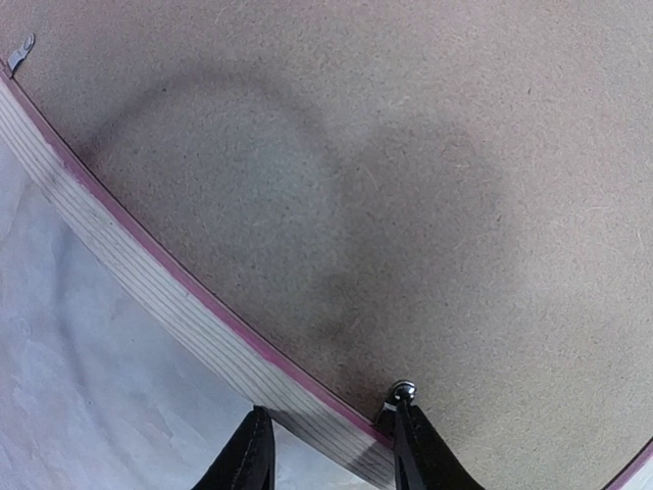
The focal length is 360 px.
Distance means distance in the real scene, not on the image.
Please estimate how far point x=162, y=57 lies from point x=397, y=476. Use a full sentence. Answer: distance from point x=162, y=57 to point x=397, y=476 is roughly 5.4 in
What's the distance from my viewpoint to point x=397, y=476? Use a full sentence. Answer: The camera sees point x=397, y=476 at a depth of 3.5 in.
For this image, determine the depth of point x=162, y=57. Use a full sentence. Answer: Point x=162, y=57 lies at roughly 3.4 in from the camera.
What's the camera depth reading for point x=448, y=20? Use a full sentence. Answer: Seen from the camera, point x=448, y=20 lies at a depth of 3.1 in.
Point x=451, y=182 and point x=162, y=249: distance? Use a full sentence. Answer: The segment joining point x=451, y=182 and point x=162, y=249 has a length of 3.1 in.
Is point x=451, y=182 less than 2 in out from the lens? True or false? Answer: False
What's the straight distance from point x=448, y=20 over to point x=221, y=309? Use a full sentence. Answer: As the crow flies, point x=448, y=20 to point x=221, y=309 is 3.8 in.
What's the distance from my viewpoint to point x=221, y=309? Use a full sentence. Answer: The distance from the camera to point x=221, y=309 is 3.6 in.
